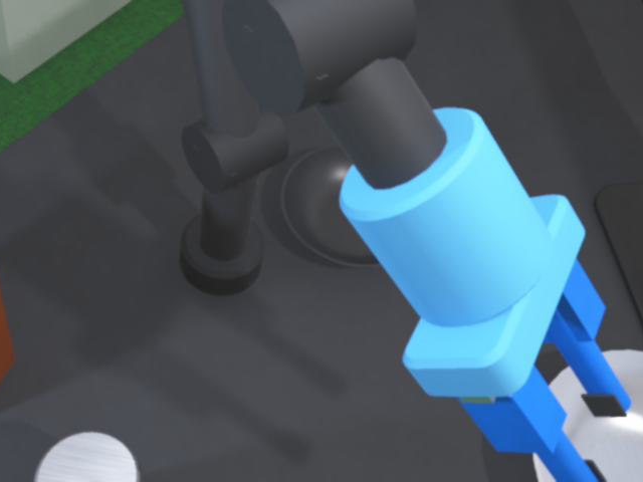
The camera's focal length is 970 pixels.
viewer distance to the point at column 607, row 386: 20 inches
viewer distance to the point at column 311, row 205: 35 inches
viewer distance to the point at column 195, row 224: 32 inches
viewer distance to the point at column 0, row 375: 29 inches
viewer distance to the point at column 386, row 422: 30 inches
